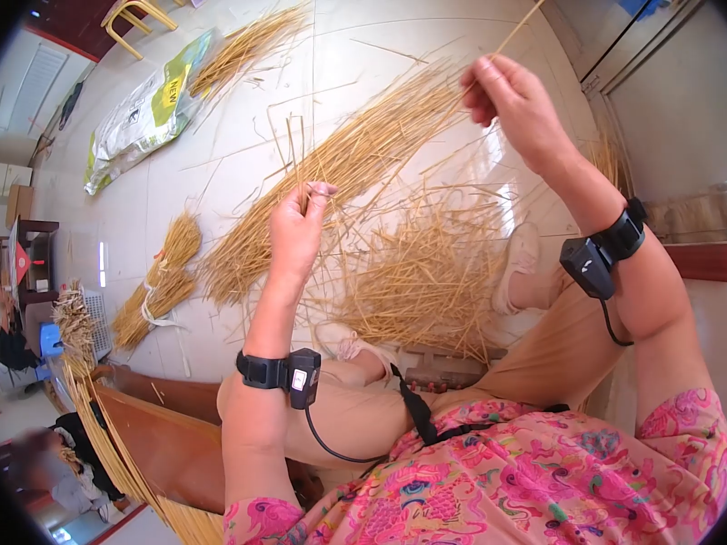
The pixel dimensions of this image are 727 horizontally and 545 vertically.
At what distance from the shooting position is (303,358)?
0.289m

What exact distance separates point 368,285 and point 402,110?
18.86 inches

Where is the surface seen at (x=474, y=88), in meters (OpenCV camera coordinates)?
(0.102, -0.171, 0.204)

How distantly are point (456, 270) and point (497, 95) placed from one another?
520mm

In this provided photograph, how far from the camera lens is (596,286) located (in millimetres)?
190

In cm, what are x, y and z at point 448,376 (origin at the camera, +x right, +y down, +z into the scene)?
(17.3, 21.4, 52.9)

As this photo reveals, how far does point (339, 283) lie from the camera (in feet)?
2.415

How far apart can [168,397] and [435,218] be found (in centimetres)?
109.8

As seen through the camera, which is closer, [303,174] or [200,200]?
[303,174]

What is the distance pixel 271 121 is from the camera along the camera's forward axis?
29.61 inches

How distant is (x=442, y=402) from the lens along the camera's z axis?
0.438 m

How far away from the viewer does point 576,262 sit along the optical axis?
0.190 m

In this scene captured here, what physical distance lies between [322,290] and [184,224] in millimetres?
507

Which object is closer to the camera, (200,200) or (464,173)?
(464,173)

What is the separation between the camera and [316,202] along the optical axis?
305 mm

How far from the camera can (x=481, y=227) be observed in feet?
2.163

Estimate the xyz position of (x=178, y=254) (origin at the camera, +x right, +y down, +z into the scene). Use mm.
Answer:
(-605, -54, 767)

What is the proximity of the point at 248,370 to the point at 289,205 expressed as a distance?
7.50 inches

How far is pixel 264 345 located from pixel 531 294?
0.476 metres

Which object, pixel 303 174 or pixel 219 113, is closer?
pixel 303 174

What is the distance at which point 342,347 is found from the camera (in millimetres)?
681

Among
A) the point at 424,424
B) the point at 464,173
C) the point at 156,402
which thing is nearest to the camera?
the point at 424,424

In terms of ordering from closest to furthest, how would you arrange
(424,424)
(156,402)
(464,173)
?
(424,424)
(464,173)
(156,402)
